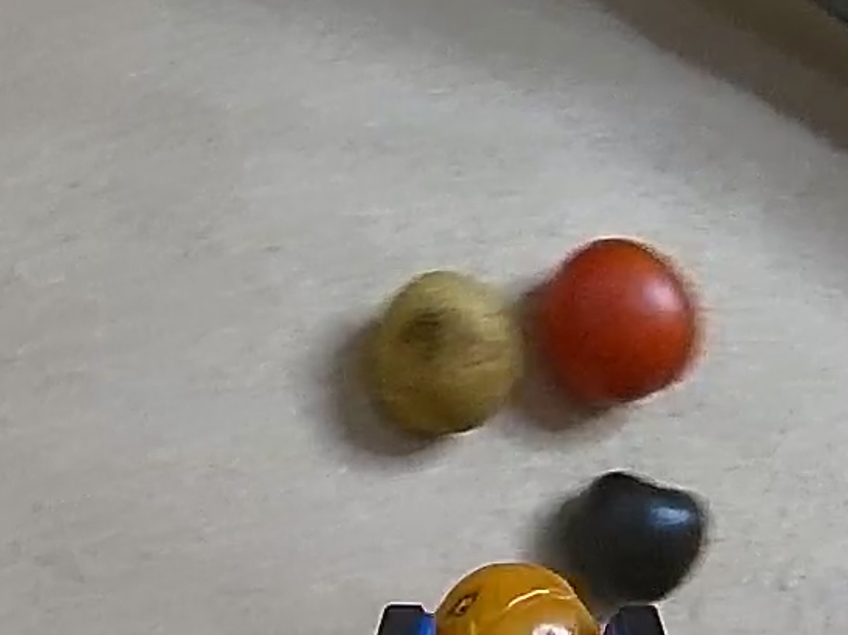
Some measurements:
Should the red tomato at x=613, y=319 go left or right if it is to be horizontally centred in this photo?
Left.
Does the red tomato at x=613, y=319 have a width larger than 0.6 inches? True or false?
True.
